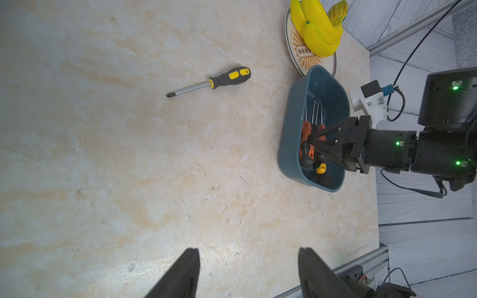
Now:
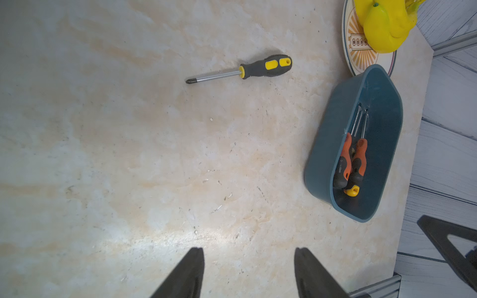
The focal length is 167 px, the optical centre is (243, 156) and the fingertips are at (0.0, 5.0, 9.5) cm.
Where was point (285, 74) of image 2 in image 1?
[247, 81]
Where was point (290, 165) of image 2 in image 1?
[265, 154]
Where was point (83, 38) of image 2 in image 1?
[81, 72]
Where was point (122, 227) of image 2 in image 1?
[126, 221]
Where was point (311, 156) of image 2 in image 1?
[281, 145]
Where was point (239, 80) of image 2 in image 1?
[210, 90]
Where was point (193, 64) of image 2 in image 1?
[170, 82]
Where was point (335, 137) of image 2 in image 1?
[295, 124]
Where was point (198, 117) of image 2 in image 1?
[180, 122]
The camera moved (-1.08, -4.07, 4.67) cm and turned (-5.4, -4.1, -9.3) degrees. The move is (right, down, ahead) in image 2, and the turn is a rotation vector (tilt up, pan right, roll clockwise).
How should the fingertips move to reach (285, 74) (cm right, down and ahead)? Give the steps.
Same point in image 1: (247, 81)
Lens distortion: small, but non-square pixels can throw off triangulation
Estimated depth ≈ 27.2 cm
Right of the camera ≈ 6.9 cm
Down from the camera ≈ -12.6 cm
From the fingertips = (right, down, depth) − fingertips = (6.9, -12.6, 27.2) − (0.0, 5.0, 9.5) = (6.9, -17.6, 17.7) cm
Between the fingers? no
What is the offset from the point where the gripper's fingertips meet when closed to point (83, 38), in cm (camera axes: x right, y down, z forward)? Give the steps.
Same point in image 1: (81, 72)
Lens distortion: small
Without the rotation = (81, 72) rotated by (5.4, 4.1, 9.3) degrees = (111, 33)
Disparity in x = 111 − 83 = 28 px
Pixels from centre = 111 − 243 = -132 px
Depth = (focal length × move right − pixels from centre × move ahead) ÷ disparity = (167 × (-1.08) − (-132) × 4.67) ÷ 28 = (-180.36 − (-616.44)) ÷ 28 = 436.08 ÷ 28 = 15.6 cm
Right of the camera ≈ -15.0 cm
Down from the camera ≈ -10.3 cm
From the fingertips = (right, down, depth) − fingertips = (-15.0, -10.3, 15.6) − (0.0, 5.0, 9.5) = (-15.0, -15.3, 6.1) cm
Between the fingers? no
